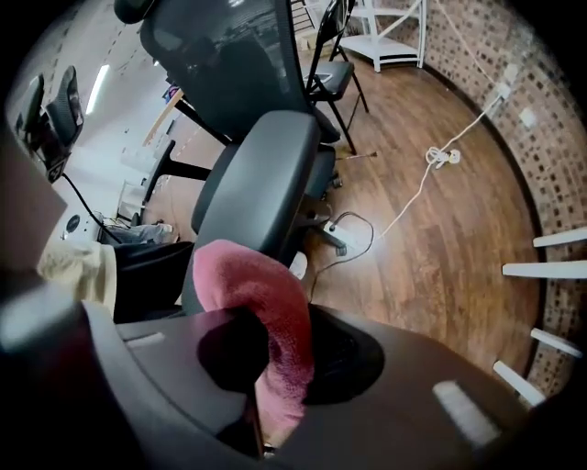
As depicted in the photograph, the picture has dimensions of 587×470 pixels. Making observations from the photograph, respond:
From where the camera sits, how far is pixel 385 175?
0.674 meters

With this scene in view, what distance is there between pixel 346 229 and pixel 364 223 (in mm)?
102

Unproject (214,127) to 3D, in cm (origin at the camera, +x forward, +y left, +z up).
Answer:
(40.9, 30.9, 39.6)

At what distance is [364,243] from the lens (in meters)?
0.668

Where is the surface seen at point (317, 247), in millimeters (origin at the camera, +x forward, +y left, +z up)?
(757, -127, -92)

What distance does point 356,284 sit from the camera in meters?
0.649

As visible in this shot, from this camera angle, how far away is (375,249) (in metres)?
0.640

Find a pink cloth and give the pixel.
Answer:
(269, 308)

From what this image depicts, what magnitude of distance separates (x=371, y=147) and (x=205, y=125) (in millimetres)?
1261

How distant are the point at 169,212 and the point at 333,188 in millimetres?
2214

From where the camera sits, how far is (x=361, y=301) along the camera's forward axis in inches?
24.44

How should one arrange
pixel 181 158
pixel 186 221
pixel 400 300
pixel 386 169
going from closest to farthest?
pixel 400 300, pixel 386 169, pixel 186 221, pixel 181 158

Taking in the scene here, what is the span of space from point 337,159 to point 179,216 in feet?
6.084

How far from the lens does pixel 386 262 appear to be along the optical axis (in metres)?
0.609

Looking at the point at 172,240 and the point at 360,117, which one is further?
the point at 172,240

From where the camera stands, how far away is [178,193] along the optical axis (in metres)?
1.560

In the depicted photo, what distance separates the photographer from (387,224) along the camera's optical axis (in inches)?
25.07

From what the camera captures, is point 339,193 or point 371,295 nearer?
point 371,295
